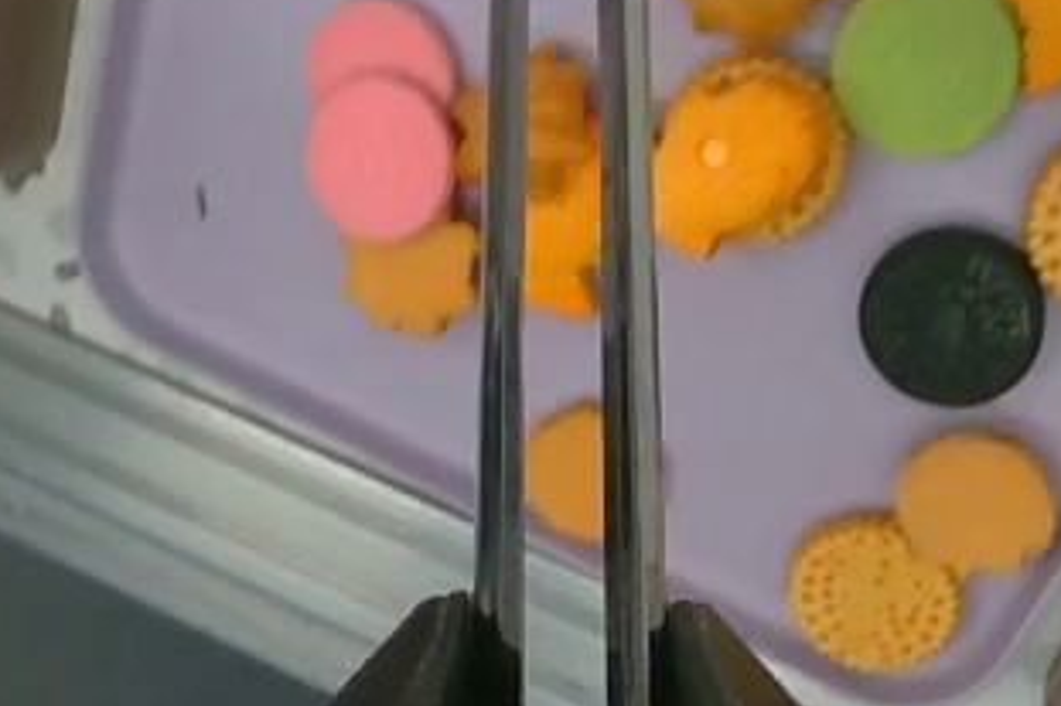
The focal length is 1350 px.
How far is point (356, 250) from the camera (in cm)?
37.9
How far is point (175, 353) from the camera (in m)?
0.434
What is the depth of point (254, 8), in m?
0.374
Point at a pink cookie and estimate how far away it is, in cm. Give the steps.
Position in the image: (376, 148)
Edges: (380, 76), (380, 240)
Size in the image = 240 - 76 = 164 px
True size ~ 4.3 cm
Depth = focal length * true size / size in the image = 1350 * 4.3 / 164 = 35.4 cm
